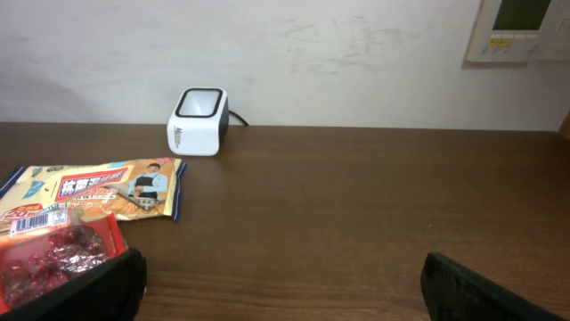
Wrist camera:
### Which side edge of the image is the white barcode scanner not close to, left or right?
right

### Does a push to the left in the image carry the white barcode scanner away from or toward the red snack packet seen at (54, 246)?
toward

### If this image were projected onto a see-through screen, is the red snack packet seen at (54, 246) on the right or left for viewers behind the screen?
right

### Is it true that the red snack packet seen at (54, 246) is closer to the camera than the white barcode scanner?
yes

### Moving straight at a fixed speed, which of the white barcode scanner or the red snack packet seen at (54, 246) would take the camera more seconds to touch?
the white barcode scanner

